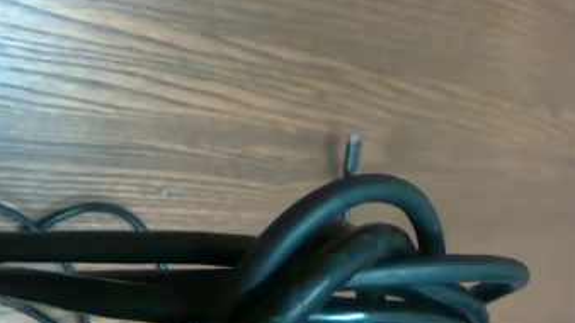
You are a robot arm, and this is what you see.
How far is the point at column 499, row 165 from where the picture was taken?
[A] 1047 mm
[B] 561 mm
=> [B] 561 mm
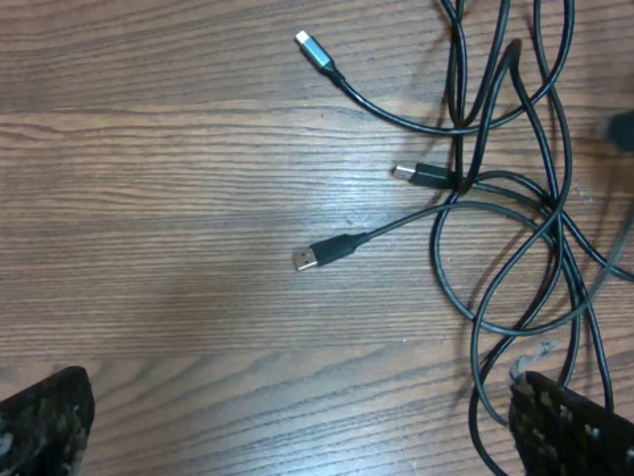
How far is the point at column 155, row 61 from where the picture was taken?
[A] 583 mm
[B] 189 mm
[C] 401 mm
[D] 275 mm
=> [D] 275 mm
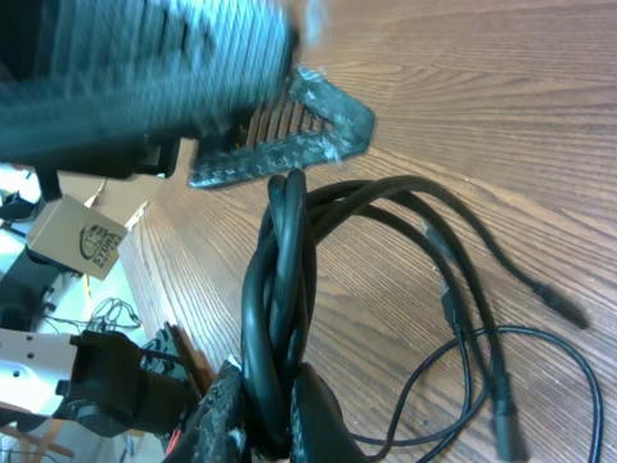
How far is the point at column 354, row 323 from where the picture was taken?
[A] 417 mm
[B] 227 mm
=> [A] 417 mm
